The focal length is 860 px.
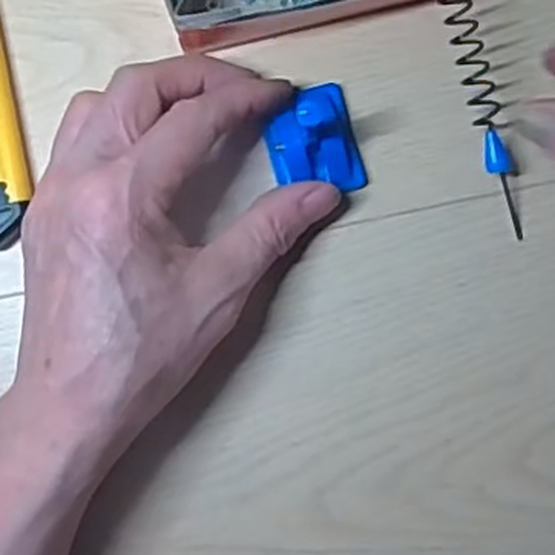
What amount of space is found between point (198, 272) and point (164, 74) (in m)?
0.079

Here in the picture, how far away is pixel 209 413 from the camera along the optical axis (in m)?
0.346

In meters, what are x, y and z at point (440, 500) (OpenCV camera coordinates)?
(0.062, 0.084, 0.343)

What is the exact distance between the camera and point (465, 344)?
0.346 metres

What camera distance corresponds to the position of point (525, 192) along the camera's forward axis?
0.346 metres

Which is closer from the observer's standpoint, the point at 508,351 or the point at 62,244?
the point at 62,244

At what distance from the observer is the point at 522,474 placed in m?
0.344

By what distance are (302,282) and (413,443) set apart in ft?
0.245

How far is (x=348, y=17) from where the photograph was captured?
1.133ft

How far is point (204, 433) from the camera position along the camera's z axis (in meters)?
0.346

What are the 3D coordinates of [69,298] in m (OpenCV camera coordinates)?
(-0.071, 0.007, 0.291)

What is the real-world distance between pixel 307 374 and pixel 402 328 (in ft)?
0.137

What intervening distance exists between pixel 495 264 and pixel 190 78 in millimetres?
141

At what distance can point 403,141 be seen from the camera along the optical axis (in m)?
0.347

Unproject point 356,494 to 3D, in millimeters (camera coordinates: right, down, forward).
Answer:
(30, 82, 345)

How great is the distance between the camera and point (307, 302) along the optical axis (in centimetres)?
34.6

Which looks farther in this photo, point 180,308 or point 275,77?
point 275,77

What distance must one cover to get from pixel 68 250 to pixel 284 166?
9.5 centimetres

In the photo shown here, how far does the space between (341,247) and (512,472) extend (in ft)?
0.351

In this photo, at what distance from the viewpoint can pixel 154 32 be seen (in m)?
0.355

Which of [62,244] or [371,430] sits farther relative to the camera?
[371,430]
